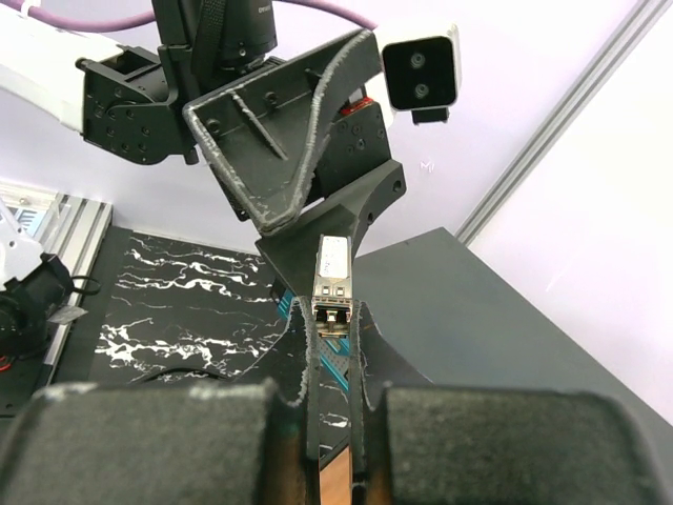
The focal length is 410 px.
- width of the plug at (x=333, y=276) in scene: 13 millimeters.
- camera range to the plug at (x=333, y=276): 151 millimeters.
